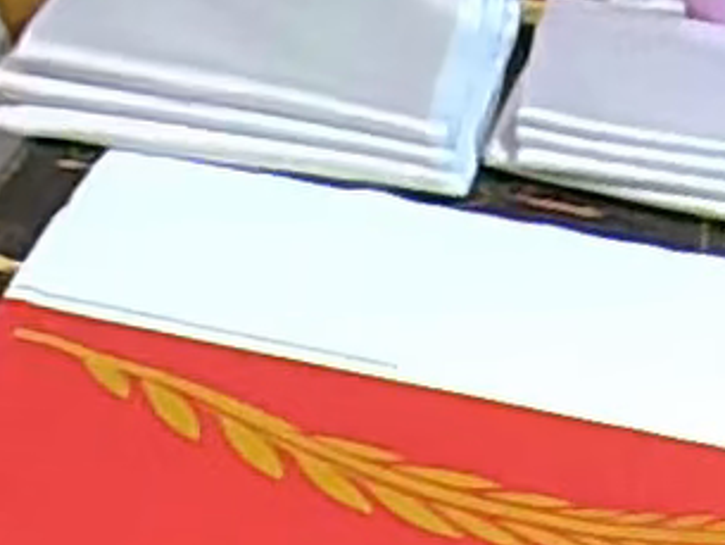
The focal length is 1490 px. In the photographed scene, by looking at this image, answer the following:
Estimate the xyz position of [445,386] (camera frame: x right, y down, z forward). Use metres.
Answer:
(0.046, 0.065, 0.866)

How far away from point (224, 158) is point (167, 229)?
0.074m

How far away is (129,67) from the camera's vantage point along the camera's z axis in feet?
3.170

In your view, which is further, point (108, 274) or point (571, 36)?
point (571, 36)

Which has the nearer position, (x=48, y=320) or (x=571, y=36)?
(x=48, y=320)

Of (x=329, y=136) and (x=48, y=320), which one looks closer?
(x=48, y=320)

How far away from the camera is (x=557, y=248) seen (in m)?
0.908

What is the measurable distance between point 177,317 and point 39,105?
0.194m

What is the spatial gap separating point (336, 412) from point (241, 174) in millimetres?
199

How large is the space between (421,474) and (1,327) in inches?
9.78

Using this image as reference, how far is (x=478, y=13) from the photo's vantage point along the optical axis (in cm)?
103.9

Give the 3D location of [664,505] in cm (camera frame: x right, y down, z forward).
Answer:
(14.3, 11.2, 74.1)

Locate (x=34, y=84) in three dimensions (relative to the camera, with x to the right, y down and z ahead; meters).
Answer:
(-0.212, -0.122, 0.950)

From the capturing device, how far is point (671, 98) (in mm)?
928

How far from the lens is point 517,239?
0.910 meters

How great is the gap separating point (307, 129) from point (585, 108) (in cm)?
17.1

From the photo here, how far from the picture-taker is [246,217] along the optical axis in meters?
0.910

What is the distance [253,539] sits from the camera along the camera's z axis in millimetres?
718

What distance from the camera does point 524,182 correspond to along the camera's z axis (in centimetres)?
93.0

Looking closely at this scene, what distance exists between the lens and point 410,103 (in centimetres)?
97.1

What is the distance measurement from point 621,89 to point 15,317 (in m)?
0.389
